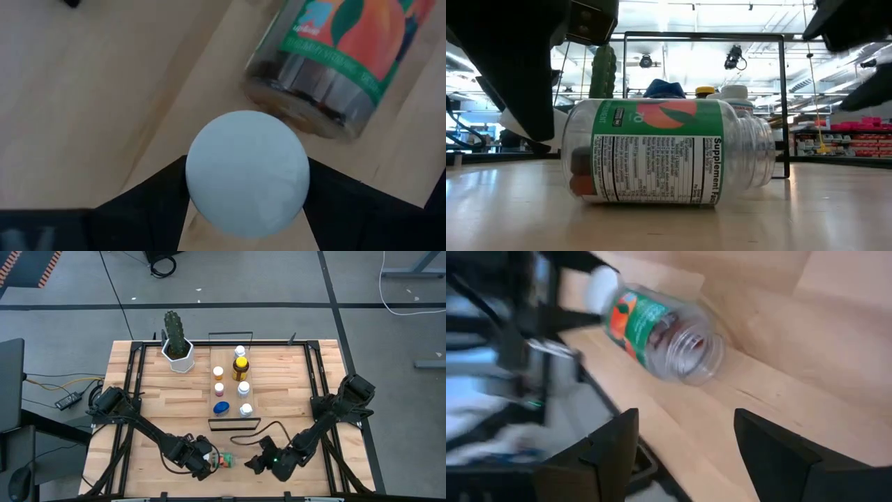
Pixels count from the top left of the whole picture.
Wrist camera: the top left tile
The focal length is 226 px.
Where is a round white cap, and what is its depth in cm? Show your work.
Pixel: (247, 174)
Edges: (247, 110), (247, 237)
Size in pixels = 237 - 110 = 127 px
True size ≈ 4.9 cm
Depth = focal length × true size / size in pixels = 226 × 4.9 / 127 = 8.7 cm
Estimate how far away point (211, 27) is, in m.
0.138
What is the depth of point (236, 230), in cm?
8.4
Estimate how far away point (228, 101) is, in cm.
14.3
